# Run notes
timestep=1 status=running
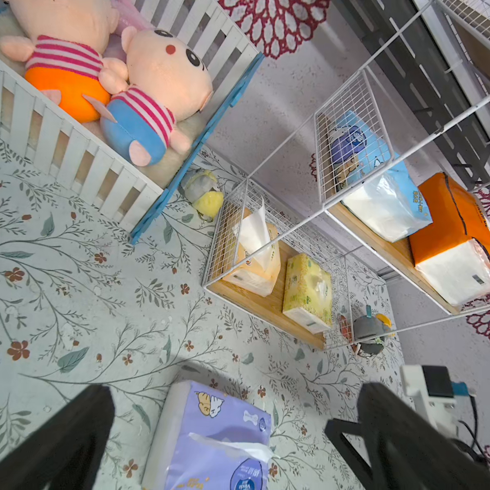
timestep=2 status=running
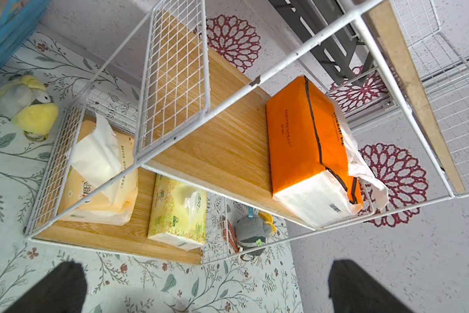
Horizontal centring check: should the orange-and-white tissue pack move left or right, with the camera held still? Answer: left
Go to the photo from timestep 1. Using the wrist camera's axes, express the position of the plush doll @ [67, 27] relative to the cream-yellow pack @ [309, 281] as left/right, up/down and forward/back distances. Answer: left 33.0 cm; up 30.2 cm; back 21.5 cm
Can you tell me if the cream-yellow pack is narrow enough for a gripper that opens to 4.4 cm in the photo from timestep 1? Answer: no
